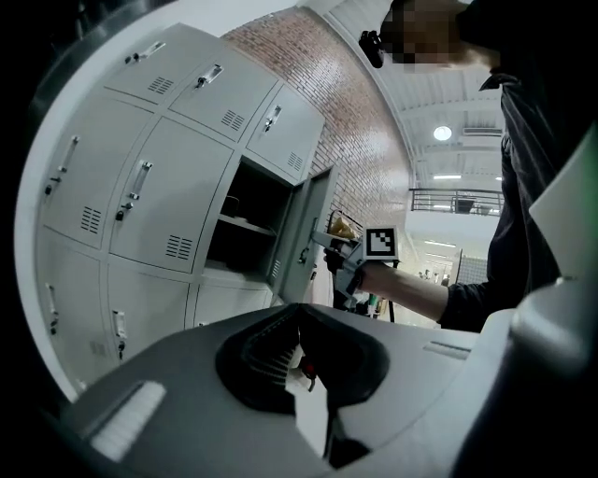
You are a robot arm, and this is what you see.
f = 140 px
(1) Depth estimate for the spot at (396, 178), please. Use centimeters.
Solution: About 293.0 cm
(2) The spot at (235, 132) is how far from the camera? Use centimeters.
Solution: About 38.6 cm
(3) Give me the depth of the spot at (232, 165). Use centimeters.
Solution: About 40.4 cm
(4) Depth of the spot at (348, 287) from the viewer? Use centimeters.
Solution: About 25.3 cm
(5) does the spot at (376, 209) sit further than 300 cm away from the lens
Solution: No
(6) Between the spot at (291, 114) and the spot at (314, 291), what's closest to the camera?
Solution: The spot at (291, 114)
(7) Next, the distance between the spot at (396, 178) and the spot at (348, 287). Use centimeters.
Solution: About 385.8 cm
